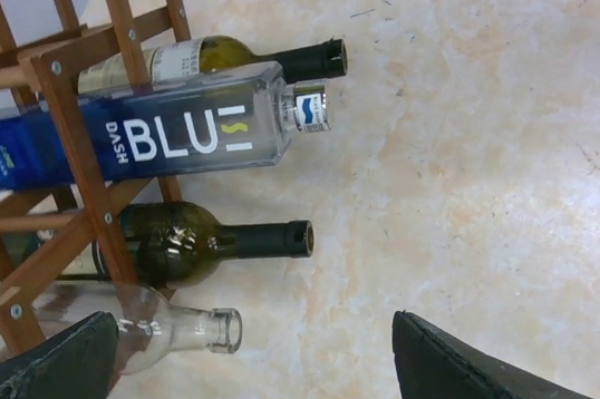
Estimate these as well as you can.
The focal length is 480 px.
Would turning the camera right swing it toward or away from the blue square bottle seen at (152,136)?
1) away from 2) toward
1
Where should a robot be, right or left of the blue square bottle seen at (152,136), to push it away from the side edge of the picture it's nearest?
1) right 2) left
2
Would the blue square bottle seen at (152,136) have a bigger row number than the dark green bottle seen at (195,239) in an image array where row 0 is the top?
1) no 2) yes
1
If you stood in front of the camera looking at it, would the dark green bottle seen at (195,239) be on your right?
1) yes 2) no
1
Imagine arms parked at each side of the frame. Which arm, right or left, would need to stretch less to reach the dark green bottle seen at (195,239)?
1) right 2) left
2
